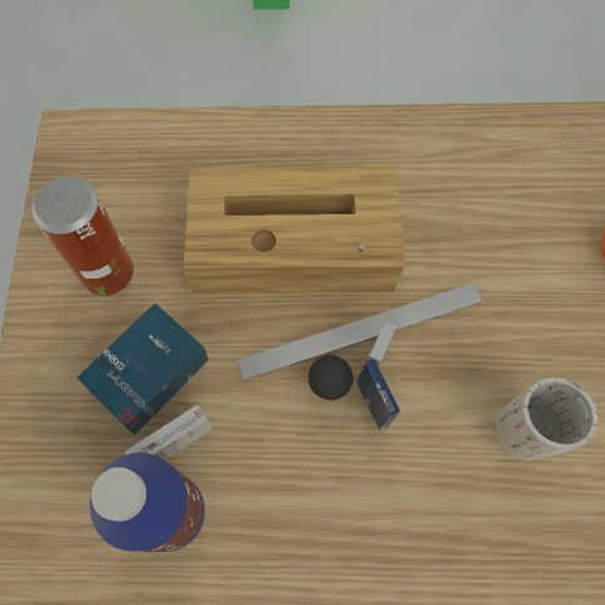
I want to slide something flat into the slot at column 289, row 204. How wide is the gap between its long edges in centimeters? 2.1
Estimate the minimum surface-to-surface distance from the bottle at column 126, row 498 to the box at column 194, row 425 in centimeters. 0.7
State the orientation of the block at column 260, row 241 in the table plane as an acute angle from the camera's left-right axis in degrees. 1
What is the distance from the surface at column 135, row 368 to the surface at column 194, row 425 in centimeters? 7.3
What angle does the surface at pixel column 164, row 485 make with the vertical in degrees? 29
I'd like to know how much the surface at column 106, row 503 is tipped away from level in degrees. 0
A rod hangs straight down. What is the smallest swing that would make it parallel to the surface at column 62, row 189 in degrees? 90
